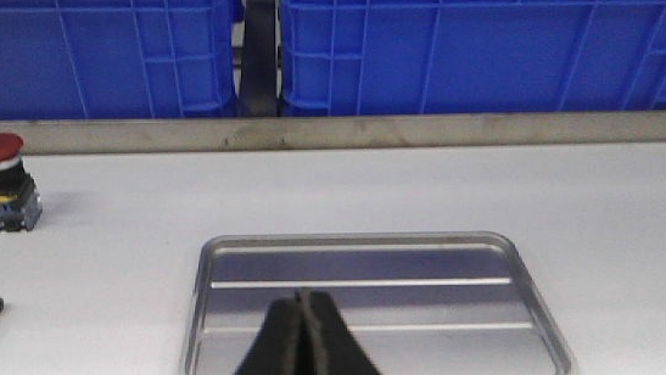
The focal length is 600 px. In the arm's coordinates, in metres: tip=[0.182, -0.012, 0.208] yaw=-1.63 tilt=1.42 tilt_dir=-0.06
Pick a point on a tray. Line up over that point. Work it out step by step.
Tray: at (445, 309)
Spot straight below the gripper: below the picture
Error right in the picture: about 0.092 m
Error up in the picture: about 0.224 m
Picture right, in the arm's axes = (cos(yaw), sin(yaw)) = (cos(-1.63), sin(-1.63)) = (-0.059, -0.998)
Picture up, in the arm's axes = (-sin(yaw), cos(yaw)) = (0.998, -0.059)
Move = error right * picture right + error up * picture up = 0.092 * (-0.059, -0.998) + 0.224 * (0.998, -0.059) = (0.218, -0.105) m
Goal = tip + move = (0.182, -0.012) + (0.218, -0.105) = (0.400, -0.117) m
Length of the move = sqrt(0.218^2 + (-0.105)^2) = 0.242 m
Lined up before moving (within 0.02 m)? 0.242 >= 0.02, so no
